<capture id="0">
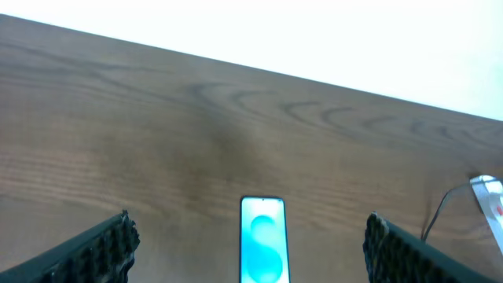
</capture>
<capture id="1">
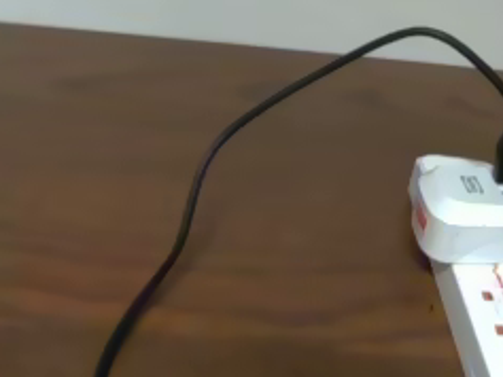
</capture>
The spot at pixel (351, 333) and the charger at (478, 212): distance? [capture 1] The distance is about 8.7 cm.
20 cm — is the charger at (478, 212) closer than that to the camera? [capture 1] No.
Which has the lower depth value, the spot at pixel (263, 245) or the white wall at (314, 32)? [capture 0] the spot at pixel (263, 245)
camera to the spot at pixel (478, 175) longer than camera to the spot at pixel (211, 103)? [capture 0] Yes.
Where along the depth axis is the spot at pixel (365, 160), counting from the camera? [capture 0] Estimated at 53.6 cm.
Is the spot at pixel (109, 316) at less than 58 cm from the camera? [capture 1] Yes.
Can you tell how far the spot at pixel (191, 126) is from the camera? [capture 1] The camera is 50.3 cm from the spot at pixel (191, 126).
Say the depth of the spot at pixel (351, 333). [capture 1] Depth: 34.2 cm.
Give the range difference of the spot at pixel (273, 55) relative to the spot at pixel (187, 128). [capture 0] Around 9.5 cm deeper.
